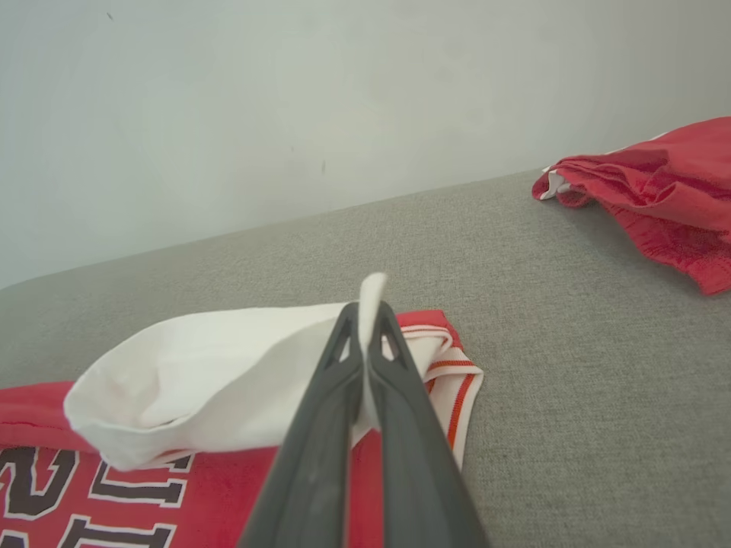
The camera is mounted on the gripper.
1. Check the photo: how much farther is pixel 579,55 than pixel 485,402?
0.266 m
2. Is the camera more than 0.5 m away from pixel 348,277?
nope
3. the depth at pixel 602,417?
0.144 m
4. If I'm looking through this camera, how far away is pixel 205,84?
0.507 m
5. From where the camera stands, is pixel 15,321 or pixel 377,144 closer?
pixel 15,321
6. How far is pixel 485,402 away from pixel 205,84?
0.528 m
